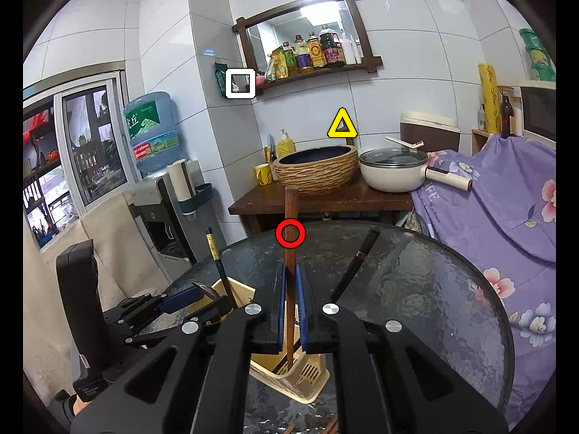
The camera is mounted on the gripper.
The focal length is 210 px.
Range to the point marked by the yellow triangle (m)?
It's 1.010 m away.
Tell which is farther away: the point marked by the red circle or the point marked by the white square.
The point marked by the white square is deeper.
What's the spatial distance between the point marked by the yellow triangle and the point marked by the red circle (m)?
1.073 m
